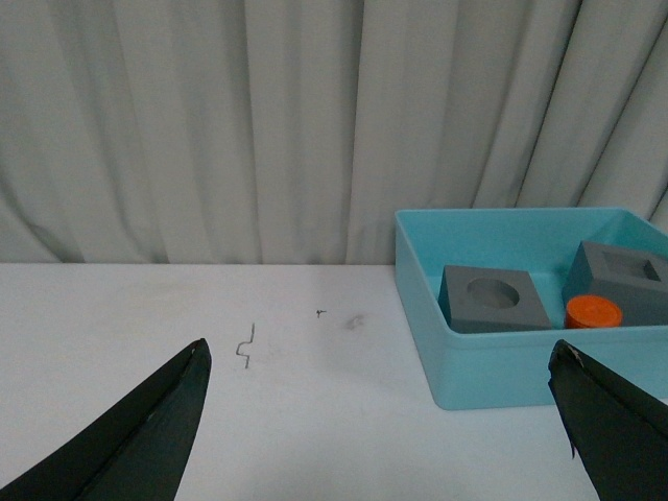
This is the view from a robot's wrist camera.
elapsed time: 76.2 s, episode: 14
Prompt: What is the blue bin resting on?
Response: The blue bin is resting on the white tabletop.

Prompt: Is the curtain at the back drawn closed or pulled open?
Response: drawn closed

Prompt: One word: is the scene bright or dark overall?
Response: Bright

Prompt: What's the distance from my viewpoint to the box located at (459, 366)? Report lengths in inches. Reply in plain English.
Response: Roughly 14 in from the viewpoint.

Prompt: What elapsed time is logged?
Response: The logged elapsed time is 76.2 s.

